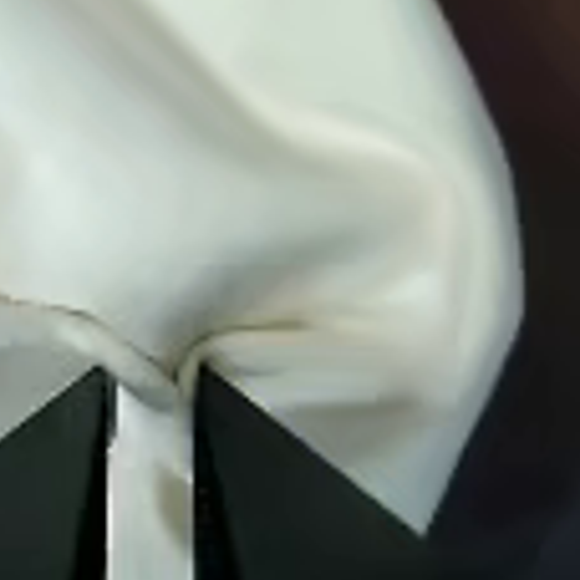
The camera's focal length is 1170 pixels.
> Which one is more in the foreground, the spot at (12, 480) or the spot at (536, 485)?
It's the spot at (12, 480).
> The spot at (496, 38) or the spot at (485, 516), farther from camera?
The spot at (485, 516) lies farther out.
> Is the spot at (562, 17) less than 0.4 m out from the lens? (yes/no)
yes
